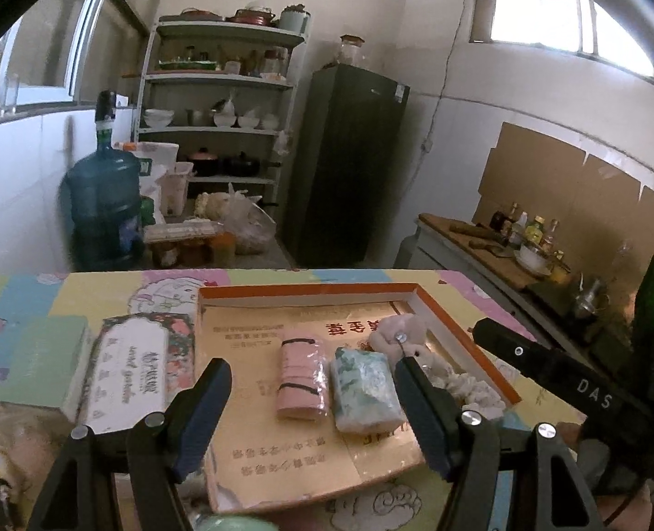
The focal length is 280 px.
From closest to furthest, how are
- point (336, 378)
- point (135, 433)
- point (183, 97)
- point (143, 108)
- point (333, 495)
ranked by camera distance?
point (135, 433)
point (333, 495)
point (336, 378)
point (143, 108)
point (183, 97)

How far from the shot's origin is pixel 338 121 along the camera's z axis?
1633mm

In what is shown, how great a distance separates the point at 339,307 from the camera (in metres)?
0.352

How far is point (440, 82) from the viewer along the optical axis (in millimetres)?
1582

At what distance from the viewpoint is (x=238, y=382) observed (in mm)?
223

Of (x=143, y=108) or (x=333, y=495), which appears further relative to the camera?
(x=143, y=108)

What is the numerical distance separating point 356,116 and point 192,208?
1.147 m

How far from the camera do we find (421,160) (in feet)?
6.112

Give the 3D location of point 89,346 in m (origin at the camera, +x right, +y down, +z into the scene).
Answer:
(-0.176, 0.057, 0.148)

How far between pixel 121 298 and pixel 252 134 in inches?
73.13

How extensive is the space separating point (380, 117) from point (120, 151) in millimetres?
1557

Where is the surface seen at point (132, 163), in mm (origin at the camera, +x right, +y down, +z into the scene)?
(-592, -328, 678)

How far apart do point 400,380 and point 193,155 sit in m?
1.991

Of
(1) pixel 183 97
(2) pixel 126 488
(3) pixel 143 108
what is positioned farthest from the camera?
(1) pixel 183 97

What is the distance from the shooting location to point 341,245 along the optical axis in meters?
2.129

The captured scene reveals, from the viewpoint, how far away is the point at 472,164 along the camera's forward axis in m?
1.491

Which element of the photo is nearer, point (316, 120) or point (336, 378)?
point (336, 378)

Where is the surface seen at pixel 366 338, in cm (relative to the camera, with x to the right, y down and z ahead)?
(4.6, 8.2, 31.3)

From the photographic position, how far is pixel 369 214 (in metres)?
2.078

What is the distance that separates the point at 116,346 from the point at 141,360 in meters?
0.027

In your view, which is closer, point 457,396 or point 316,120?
point 457,396

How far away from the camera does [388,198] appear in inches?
86.25

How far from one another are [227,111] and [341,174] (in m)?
0.866
